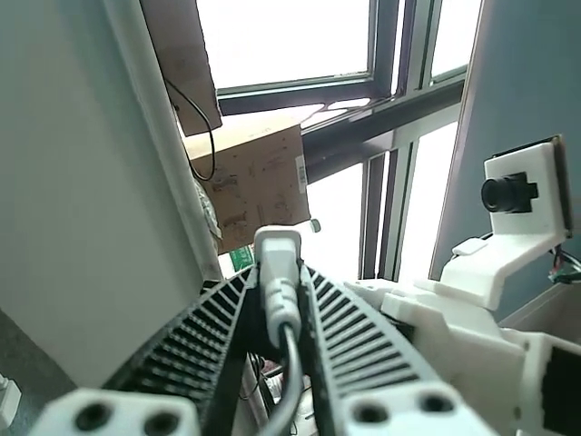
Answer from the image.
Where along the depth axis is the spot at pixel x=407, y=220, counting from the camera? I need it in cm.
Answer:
187.4
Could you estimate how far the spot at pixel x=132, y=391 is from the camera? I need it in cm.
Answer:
7.9
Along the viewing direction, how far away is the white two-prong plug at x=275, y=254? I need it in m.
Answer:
0.122
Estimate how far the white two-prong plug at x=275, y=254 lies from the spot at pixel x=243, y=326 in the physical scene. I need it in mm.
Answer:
25
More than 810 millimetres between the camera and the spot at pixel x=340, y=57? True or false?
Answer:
True.
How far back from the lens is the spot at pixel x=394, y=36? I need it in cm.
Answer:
125.9
